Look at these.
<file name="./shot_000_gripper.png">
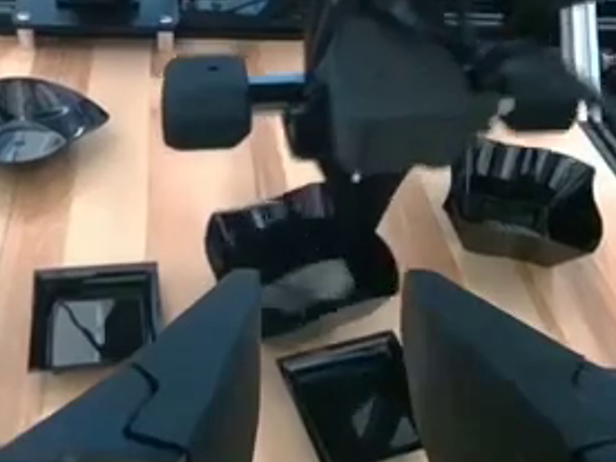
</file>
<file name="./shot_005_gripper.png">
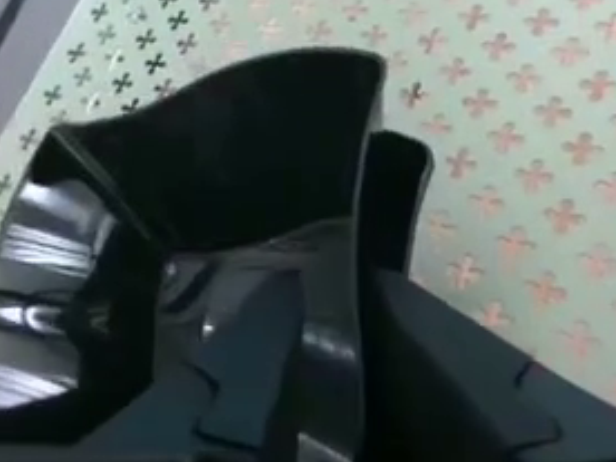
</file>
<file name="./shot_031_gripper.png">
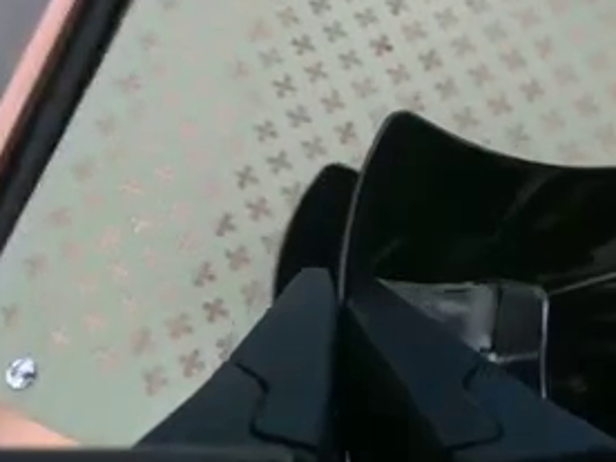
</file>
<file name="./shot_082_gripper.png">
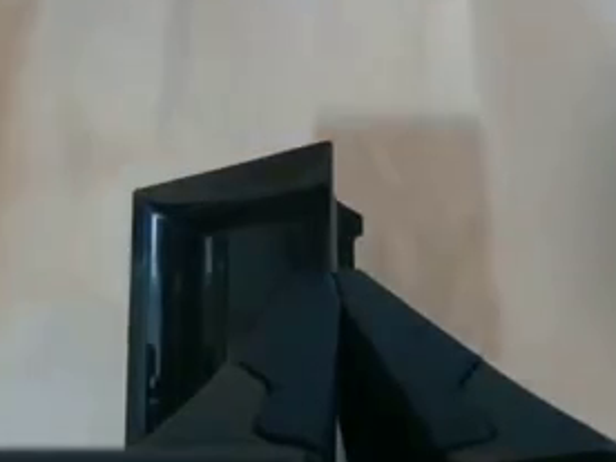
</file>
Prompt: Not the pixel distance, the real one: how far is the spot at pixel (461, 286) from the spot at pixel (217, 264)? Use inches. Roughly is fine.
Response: about 3 inches

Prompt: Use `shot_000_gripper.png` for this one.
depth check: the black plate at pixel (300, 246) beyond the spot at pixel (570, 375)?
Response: yes

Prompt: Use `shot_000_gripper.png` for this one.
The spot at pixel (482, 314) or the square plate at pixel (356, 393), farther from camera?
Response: the square plate at pixel (356, 393)

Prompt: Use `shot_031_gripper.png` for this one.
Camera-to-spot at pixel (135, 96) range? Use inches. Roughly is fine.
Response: about 9 inches

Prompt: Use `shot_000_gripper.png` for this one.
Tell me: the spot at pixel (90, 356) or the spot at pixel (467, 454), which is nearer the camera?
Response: the spot at pixel (467, 454)

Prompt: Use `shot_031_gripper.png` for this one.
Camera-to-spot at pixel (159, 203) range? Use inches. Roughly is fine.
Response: about 9 inches

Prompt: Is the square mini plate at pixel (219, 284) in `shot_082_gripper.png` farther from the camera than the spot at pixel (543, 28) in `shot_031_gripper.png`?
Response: no

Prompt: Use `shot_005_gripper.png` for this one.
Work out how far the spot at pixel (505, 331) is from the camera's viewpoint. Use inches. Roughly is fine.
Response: about 6 inches

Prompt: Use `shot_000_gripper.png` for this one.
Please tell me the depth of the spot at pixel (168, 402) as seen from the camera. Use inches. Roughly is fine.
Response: about 3 inches

